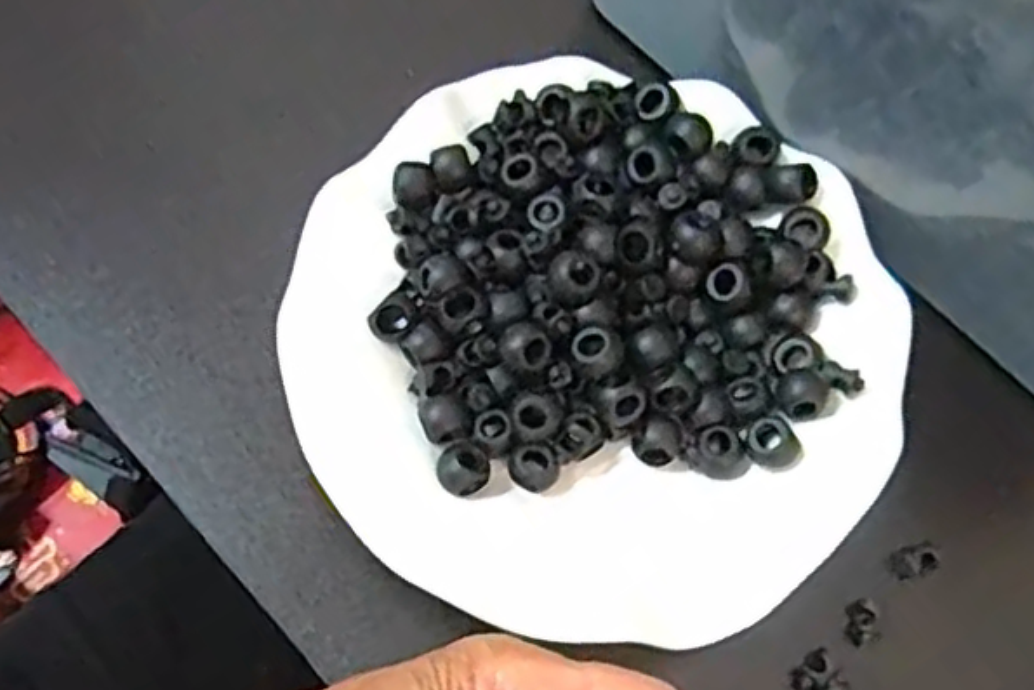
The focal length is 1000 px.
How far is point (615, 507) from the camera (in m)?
0.287
